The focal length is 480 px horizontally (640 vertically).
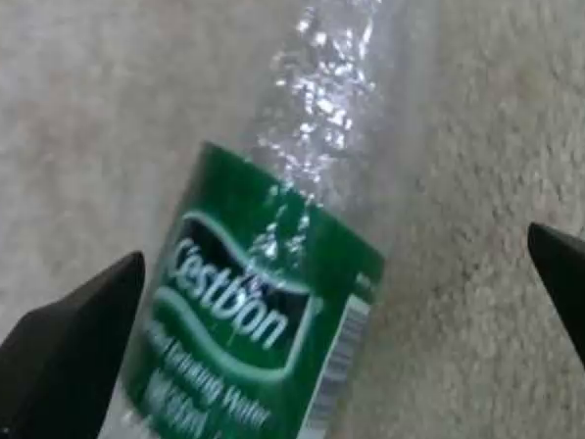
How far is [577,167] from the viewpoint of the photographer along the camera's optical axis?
15.9 cm

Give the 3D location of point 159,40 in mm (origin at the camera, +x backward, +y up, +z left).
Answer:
(-178, 50, 49)

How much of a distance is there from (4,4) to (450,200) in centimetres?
17.7

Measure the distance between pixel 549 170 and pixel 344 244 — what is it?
85 millimetres

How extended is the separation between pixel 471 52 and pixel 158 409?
5.14 inches

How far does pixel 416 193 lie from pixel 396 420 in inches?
2.29

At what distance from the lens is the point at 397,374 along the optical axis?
16.4cm

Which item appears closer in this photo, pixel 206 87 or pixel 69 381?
pixel 69 381

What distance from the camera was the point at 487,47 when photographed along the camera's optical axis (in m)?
0.163

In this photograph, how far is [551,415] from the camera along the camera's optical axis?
0.158 meters

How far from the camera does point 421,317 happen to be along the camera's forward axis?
0.537 feet

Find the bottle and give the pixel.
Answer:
(270, 292)

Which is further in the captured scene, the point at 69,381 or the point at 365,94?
the point at 365,94

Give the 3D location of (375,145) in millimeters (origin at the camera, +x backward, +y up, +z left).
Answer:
(-136, 16, -24)

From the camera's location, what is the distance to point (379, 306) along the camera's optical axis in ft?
0.542

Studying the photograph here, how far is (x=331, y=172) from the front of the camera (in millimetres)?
121

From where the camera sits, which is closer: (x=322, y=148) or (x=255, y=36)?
(x=322, y=148)

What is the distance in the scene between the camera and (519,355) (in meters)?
0.160
